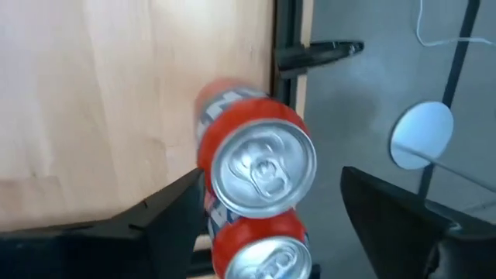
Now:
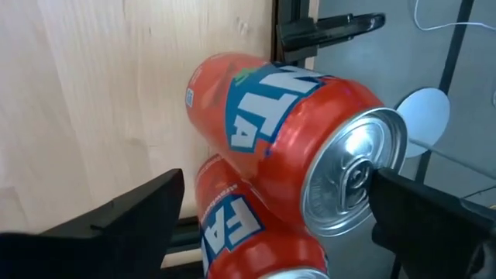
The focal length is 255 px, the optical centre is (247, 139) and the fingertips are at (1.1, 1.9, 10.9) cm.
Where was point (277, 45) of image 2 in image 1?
[275, 64]
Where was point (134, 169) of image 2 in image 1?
[154, 164]
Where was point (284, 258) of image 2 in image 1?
[260, 231]
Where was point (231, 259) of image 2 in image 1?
[230, 230]
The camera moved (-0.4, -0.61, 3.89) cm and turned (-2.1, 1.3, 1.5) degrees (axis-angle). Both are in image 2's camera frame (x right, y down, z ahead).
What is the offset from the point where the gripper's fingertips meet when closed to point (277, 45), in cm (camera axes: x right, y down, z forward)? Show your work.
In image 1: (275, 64)
Lens distortion: small
With the camera's turn undone = (275, 64) rotated by (2.1, -1.3, -1.5) degrees = (267, 53)
Parallax in x = 267 - 277 = -10 px
Pixels from centre = 267 - 247 = 20 px
Depth = (focal length · move right - pixels from centre · move ahead) / parallax = (255 · (-0.4) - 20 · 3.89) / (-10) = (-102 - 77.8) / (-10) = -179.8 / (-10) = 18.0 cm
Right of the camera = (x - centre x) · depth / focal length = (277 - 247) · 18.0 / 255 = 2.1 cm
Down from the camera = (y - centre y) · depth / focal length = (45 - 139) · 18.0 / 255 = -6.6 cm
From the fingertips = (right, down, depth) - fingertips = (2.1, -6.6, 18.0) - (1.1, 1.9, 10.9) = (1.0, -8.5, 7.1) cm
Between the fingers? no
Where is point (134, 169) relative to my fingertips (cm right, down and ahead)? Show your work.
In image 1: (154, 164)
Lens distortion: small, but the parallax is too slight for a reliable depth
Depth ≈ 20.5 cm
Right of the camera = (x - centre x) · depth / focal length = (134 - 247) · 20.5 / 255 = -9.1 cm
Down from the camera = (y - centre y) · depth / focal length = (169 - 139) · 20.5 / 255 = 2.4 cm
From the fingertips = (right, down, depth) - fingertips = (-9.1, 2.4, 20.5) - (1.1, 1.9, 10.9) = (-10.2, 0.5, 9.6) cm
Between the fingers? no
